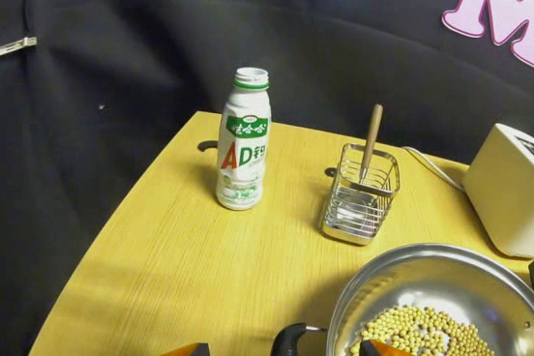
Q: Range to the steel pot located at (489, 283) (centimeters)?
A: That's 29.1 centimeters.
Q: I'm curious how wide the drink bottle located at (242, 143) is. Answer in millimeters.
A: The drink bottle located at (242, 143): about 58 millimeters.
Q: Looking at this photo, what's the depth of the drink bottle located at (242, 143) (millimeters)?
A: 339 millimeters.
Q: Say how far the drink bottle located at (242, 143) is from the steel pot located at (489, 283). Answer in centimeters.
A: Just about 34.0 centimeters.
